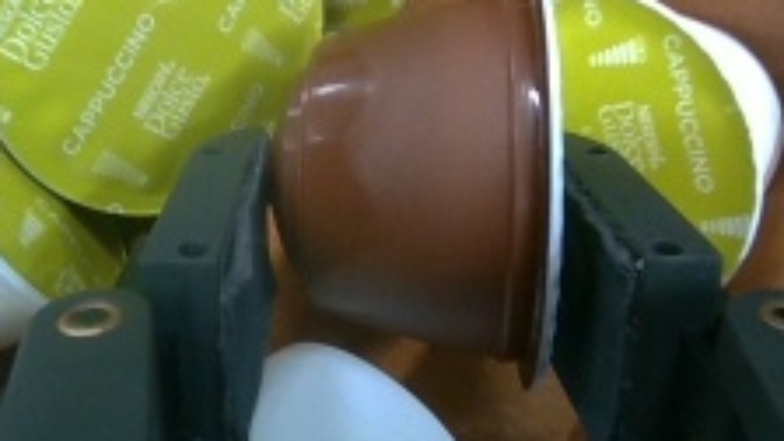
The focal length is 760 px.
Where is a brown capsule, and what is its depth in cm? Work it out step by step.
Location: (421, 183)
Opposite edges: (271, 175), (561, 175)
Size in the image = 561 - 271 = 290 px
True size ≈ 3.2 cm
Depth = focal length * true size / size in the image = 760 * 3.2 / 290 = 8.4 cm
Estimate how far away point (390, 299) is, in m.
0.08
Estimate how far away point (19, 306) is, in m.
0.09
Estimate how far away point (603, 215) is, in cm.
7.3
